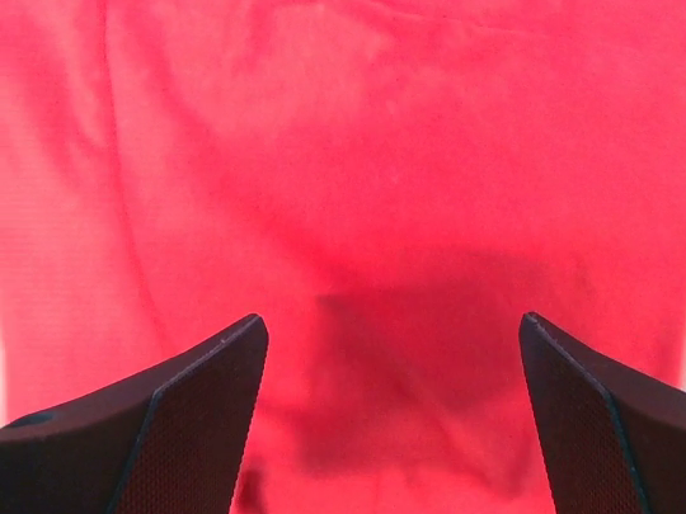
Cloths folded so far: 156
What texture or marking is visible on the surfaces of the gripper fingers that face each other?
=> Those surfaces have a fine, grid-like texture.
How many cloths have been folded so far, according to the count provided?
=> 156 cloths
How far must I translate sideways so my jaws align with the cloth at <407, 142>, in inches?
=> 0.2 in right
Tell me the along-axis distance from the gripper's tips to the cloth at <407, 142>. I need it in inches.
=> 2.4 in
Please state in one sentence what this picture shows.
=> The picture shows a bright red cloth seen from close up, with two dark gripper fingers entering from the lower corners.
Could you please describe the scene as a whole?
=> A red cloth fills nearly the entire view, with soft creases and wrinkles running across it. Two dark gripper fingers extend from the lower left and lower right corners, and a darker shadow lies on the fabric between them.
